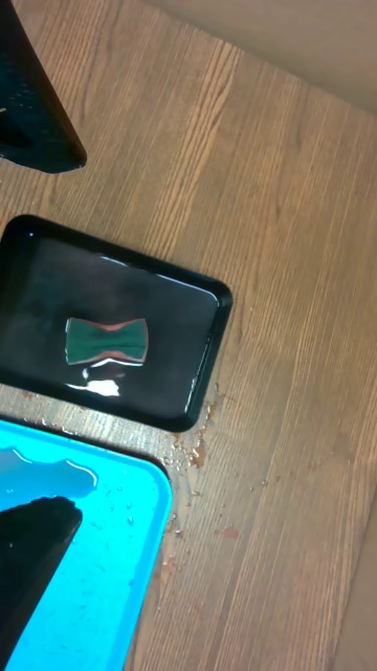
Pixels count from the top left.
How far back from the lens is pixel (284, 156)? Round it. 0.48 m or so.
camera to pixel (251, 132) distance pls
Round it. I'd estimate 0.47 m.
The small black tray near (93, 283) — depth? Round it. Maybe 0.42 m.
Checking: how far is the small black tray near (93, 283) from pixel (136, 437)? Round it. About 0.20 m apart.
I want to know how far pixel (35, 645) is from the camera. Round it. 0.39 m from the camera.
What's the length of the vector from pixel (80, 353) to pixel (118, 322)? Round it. Just about 0.06 m.
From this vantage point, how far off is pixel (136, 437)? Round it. Its depth is about 0.42 m.
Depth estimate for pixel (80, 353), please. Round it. Depth: 0.39 m.
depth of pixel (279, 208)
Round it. It's about 0.47 m away.
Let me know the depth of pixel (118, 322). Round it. Pixel (118, 322) sits about 0.42 m away.
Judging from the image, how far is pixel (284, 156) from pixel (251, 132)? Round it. Straight line: 0.06 m.
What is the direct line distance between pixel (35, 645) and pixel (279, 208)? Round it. Around 0.62 m.
